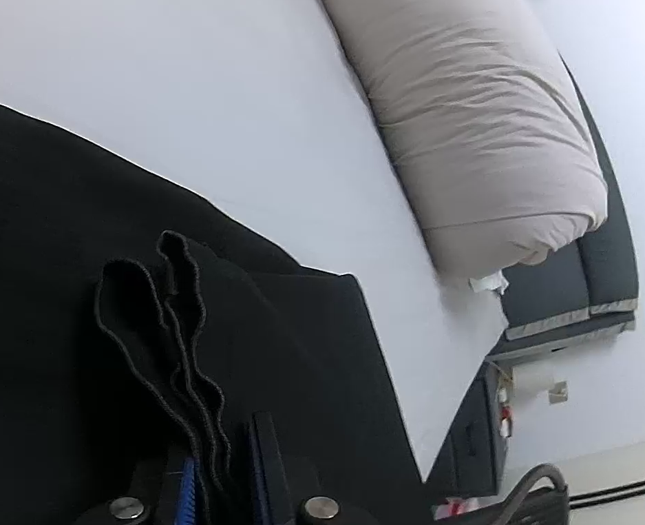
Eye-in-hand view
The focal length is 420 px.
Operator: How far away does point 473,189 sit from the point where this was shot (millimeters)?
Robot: 681 mm.
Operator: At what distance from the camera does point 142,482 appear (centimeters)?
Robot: 7.6 cm.
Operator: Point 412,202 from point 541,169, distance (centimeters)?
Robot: 24.3 cm.
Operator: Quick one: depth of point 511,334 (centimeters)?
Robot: 177.3 cm.
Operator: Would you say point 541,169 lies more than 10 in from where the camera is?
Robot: Yes.
